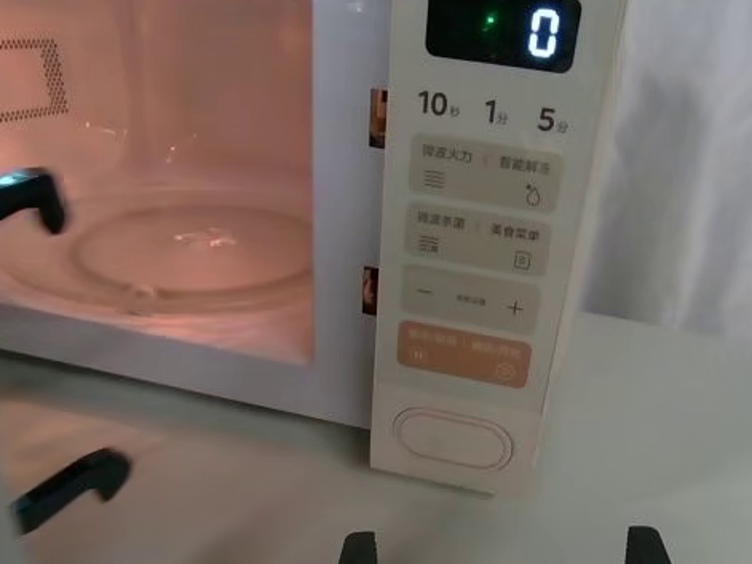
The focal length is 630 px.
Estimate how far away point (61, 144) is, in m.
0.490
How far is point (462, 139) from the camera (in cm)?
23.6
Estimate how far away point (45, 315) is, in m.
0.348
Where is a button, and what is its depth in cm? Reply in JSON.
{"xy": [454, 436], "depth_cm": 29.8}
